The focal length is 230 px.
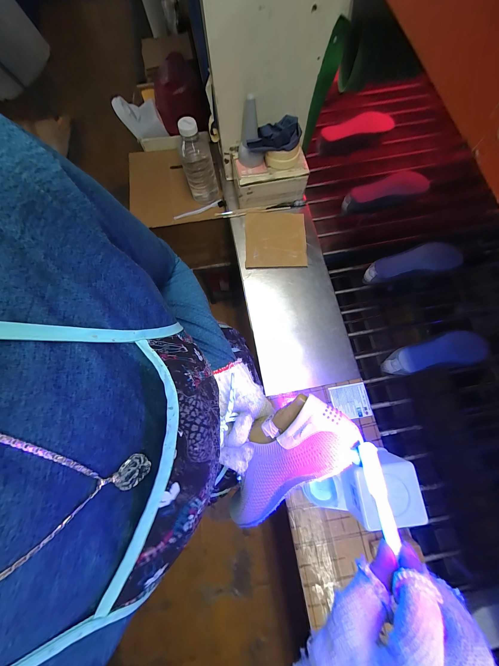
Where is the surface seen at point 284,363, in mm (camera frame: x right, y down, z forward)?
(90, 78, 586)

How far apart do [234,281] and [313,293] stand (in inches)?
29.44

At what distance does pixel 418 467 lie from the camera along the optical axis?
54.8cm

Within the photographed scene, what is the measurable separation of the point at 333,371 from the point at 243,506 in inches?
14.35

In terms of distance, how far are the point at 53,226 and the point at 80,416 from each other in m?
0.102

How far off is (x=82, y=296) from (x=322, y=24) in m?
0.794

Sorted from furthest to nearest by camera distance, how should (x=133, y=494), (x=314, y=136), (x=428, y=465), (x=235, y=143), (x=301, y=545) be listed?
(x=314, y=136)
(x=235, y=143)
(x=428, y=465)
(x=301, y=545)
(x=133, y=494)

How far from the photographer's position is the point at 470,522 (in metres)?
0.510

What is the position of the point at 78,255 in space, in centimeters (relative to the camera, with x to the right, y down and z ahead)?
(-9.8, -4.4, 13.1)

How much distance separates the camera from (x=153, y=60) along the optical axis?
1.012m

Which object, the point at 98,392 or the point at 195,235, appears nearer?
the point at 98,392

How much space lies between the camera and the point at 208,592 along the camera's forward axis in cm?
112.1

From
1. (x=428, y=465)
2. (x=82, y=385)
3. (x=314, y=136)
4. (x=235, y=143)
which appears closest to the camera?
(x=82, y=385)

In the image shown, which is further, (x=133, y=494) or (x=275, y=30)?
(x=275, y=30)

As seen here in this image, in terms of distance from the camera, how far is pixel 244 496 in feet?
0.971

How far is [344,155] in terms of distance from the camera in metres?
0.849

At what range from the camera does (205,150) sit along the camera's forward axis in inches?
26.45

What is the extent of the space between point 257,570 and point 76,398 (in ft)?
4.937

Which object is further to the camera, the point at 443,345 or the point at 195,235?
the point at 195,235

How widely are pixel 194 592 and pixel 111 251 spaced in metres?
1.671

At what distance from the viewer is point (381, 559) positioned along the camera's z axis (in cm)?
17.8

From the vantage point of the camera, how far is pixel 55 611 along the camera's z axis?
0.116 m

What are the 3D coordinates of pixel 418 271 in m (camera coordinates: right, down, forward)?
(0.477, -0.173, 0.648)
